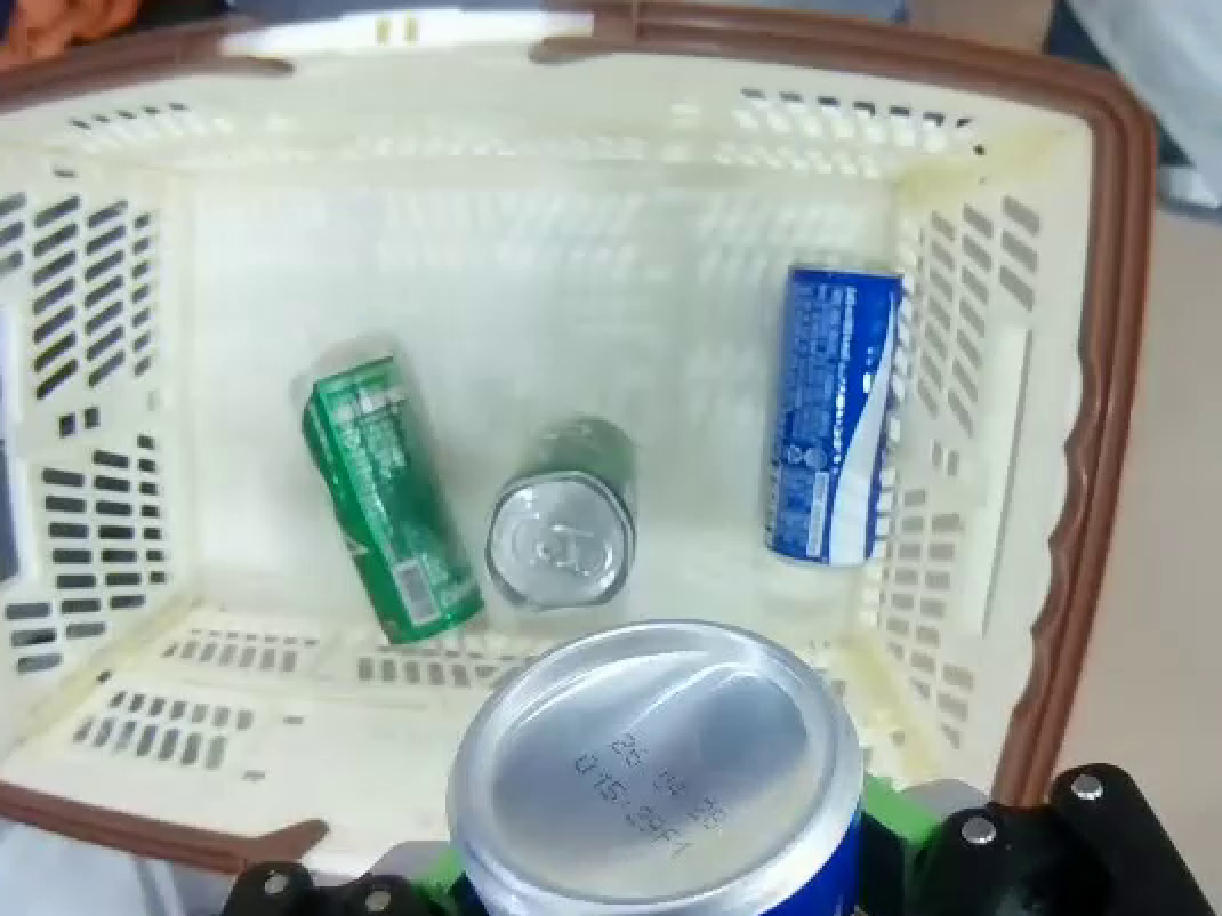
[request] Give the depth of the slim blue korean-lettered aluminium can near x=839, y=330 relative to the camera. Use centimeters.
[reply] 33.9 cm
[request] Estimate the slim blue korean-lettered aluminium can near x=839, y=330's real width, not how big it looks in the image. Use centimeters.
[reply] 4.7 cm
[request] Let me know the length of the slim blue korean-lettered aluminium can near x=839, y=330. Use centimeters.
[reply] 12.5 cm
